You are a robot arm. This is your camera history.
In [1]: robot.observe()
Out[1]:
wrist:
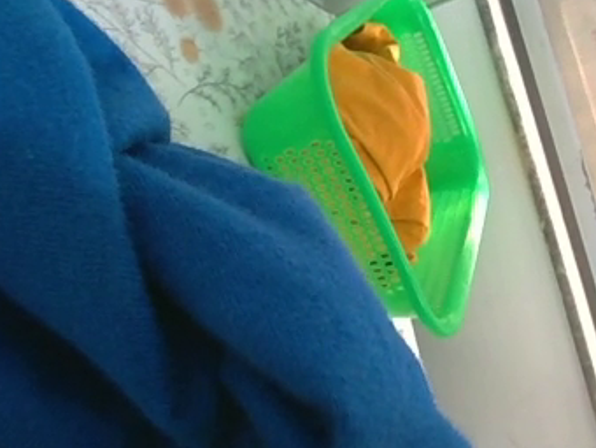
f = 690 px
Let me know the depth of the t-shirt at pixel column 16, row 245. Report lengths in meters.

0.074 m.

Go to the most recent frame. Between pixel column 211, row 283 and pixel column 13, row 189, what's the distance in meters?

0.022 m.

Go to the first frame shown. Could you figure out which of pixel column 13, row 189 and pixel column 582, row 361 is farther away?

Pixel column 582, row 361.

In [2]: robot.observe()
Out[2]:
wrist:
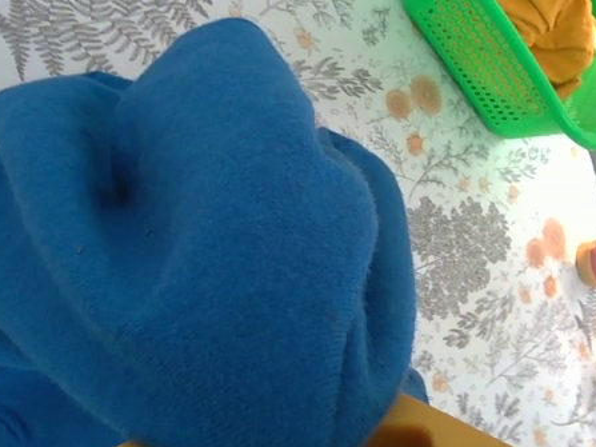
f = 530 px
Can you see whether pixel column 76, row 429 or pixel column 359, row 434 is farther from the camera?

Pixel column 76, row 429.

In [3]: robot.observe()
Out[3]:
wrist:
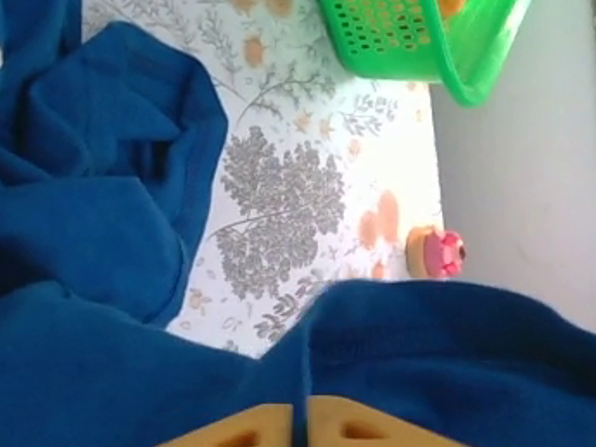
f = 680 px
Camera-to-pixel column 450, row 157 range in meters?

0.812 m.

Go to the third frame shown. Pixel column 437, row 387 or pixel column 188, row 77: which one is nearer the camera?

Pixel column 437, row 387.

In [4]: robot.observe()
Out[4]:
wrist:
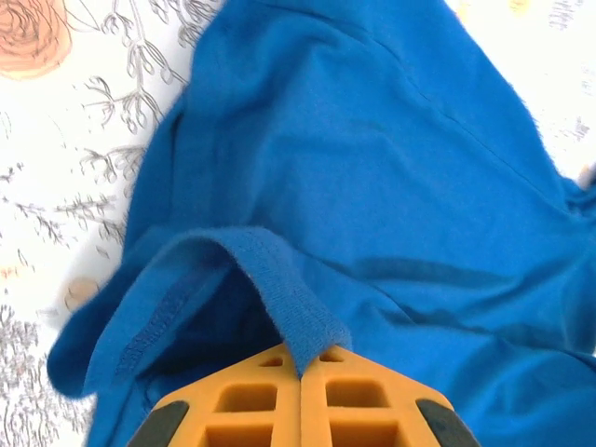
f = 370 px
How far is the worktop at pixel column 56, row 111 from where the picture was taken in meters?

0.137 m.

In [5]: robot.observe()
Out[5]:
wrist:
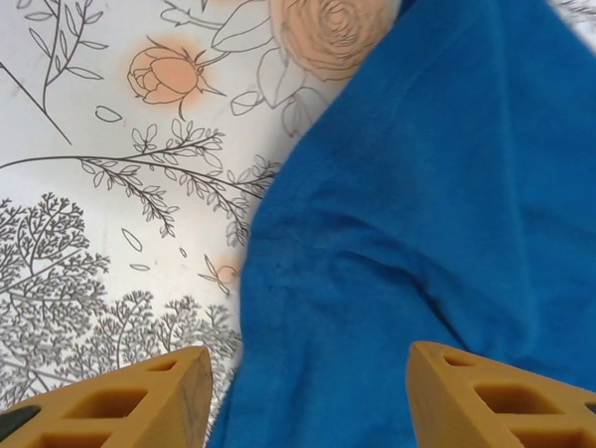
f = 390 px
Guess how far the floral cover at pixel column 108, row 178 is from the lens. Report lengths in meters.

0.119 m.

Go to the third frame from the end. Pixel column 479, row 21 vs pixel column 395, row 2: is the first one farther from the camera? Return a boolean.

True

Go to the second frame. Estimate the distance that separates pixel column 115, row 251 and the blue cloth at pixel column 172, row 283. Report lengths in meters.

0.017 m.

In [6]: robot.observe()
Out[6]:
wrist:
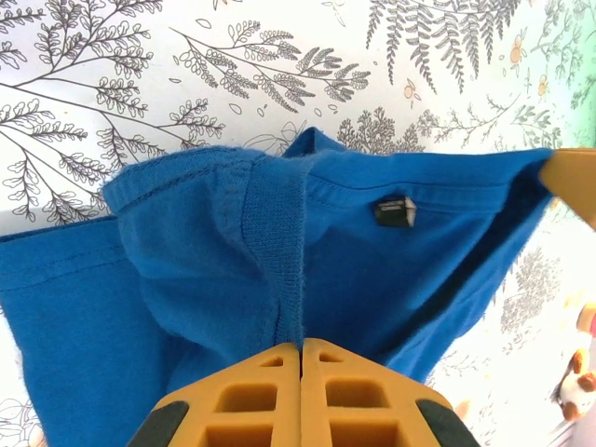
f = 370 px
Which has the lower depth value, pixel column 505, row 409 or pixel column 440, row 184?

Pixel column 440, row 184.

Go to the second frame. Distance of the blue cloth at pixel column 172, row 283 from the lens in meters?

0.068 m.

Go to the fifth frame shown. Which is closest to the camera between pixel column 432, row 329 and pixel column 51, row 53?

Pixel column 51, row 53.

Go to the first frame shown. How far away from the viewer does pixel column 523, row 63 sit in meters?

0.802 m.

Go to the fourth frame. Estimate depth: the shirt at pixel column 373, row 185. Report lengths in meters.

0.214 m.

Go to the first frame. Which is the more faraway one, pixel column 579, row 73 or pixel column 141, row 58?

Pixel column 579, row 73.

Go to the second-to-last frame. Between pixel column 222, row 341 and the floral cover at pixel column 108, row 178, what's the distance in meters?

0.070 m.

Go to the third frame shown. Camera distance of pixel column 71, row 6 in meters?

0.290 m.

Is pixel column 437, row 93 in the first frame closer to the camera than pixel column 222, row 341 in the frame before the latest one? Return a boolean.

False

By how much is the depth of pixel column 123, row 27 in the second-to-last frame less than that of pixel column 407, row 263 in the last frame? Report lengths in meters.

0.068 m.

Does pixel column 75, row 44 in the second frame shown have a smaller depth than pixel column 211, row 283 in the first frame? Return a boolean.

False

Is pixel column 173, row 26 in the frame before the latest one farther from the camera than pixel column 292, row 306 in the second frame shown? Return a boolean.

True

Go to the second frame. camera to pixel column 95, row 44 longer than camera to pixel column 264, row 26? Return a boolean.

False

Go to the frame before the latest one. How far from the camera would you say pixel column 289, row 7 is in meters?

0.119 m.

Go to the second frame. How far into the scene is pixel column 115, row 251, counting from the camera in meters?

0.080 m.

